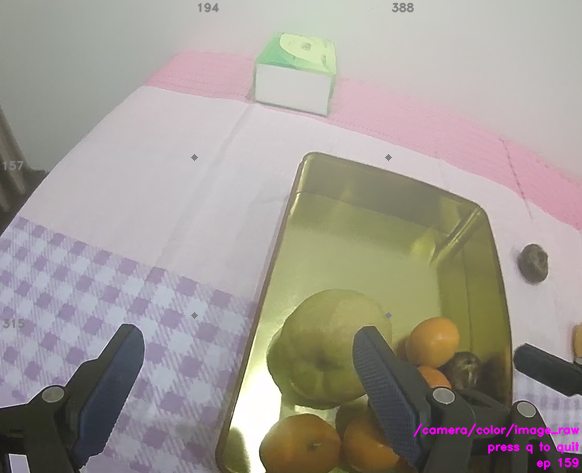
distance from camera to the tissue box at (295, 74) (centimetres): 33.1
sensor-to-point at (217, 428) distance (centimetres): 16.1
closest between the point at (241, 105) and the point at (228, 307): point at (228, 307)
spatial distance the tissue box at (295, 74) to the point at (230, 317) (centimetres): 27.2
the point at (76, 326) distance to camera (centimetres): 17.6
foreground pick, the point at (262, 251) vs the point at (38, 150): point at (262, 251)
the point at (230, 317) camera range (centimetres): 20.4
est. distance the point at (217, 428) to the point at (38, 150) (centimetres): 94.2
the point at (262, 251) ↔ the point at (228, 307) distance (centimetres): 5.2
